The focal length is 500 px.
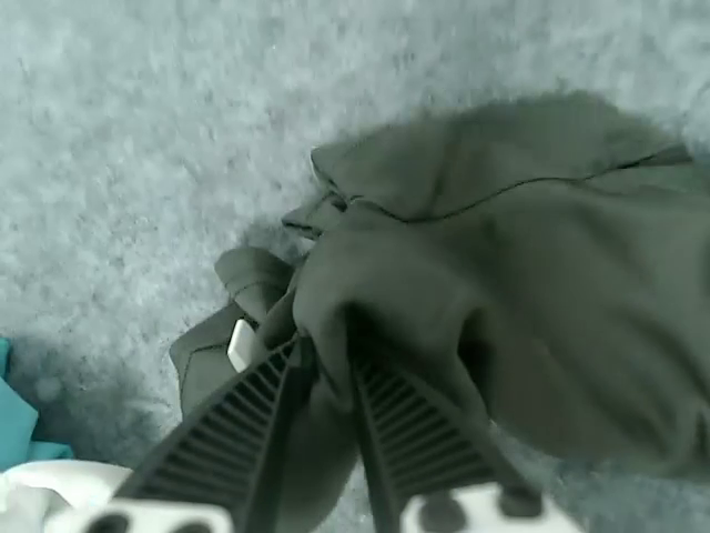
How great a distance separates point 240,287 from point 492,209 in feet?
0.343

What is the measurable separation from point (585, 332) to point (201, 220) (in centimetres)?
16.7

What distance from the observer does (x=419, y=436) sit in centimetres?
9.3

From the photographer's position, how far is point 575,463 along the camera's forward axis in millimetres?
191

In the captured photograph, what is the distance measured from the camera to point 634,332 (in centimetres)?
17.5

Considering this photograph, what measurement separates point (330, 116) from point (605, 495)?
0.190m

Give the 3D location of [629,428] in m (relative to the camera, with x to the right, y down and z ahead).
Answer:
(0.093, 0.054, 0.170)

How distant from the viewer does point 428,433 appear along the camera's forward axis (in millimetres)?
94

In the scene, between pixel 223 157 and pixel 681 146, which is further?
pixel 223 157

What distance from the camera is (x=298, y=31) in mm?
232

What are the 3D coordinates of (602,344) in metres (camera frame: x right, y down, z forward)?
(0.087, 0.027, 0.175)

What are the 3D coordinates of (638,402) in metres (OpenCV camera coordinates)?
(0.096, 0.045, 0.169)

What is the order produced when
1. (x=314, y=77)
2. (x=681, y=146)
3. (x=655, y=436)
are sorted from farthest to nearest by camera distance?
1. (x=314, y=77)
2. (x=681, y=146)
3. (x=655, y=436)

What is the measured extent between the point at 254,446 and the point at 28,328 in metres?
0.203

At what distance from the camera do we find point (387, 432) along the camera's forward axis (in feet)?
0.314

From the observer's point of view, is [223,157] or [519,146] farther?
[223,157]

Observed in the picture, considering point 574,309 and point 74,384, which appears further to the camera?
point 74,384

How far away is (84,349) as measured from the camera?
0.234 metres

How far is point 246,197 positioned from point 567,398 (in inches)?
6.10

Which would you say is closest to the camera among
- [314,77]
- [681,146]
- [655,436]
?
[655,436]

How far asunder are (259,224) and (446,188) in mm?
84

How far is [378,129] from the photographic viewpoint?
0.219 metres

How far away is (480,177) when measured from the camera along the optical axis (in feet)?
0.665
